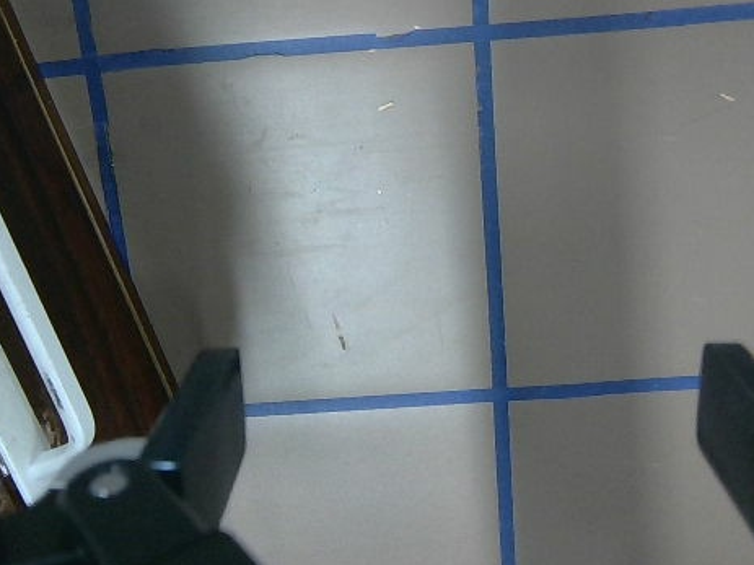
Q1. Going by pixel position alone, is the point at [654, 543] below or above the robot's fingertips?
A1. below

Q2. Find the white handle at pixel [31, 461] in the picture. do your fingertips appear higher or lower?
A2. higher

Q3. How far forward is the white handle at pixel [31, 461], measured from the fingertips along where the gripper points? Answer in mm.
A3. 150

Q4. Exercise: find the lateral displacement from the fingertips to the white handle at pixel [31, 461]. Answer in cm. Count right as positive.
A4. -18.4

